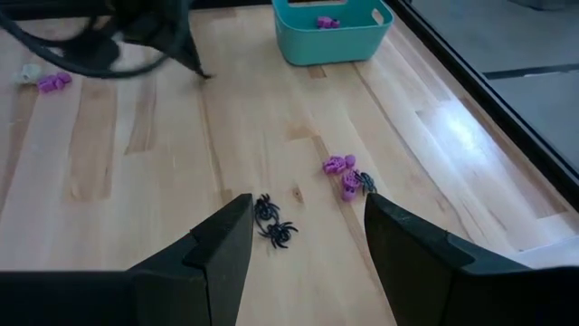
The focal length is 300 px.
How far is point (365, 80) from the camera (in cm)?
39.7
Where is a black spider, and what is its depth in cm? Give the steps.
Pixel: (276, 232)
Edges: (259, 234), (279, 217)
Size in pixels = √((279 - 259)² + (234 - 217)²) = 26 px
True size ≈ 2.3 cm
Depth = focal length · true size / size in pixels = 300 · 2.3 / 26 = 26.5 cm
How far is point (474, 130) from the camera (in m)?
0.356
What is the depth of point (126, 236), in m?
0.249
